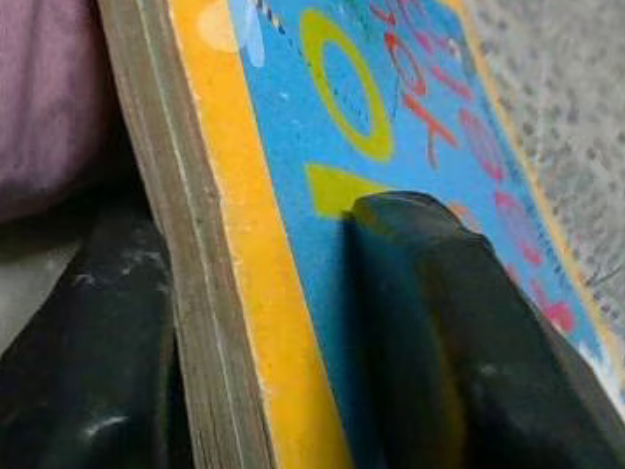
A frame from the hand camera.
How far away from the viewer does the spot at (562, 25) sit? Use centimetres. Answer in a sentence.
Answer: The spot at (562, 25) sits 37.6 cm from the camera.
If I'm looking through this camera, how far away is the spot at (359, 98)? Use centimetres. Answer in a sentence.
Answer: The spot at (359, 98) has a depth from the camera of 13.7 cm.
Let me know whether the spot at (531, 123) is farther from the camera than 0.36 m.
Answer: no
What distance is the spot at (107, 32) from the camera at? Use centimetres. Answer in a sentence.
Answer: Measured from the camera, the spot at (107, 32) is 9.1 cm away.
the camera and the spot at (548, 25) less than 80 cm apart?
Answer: yes
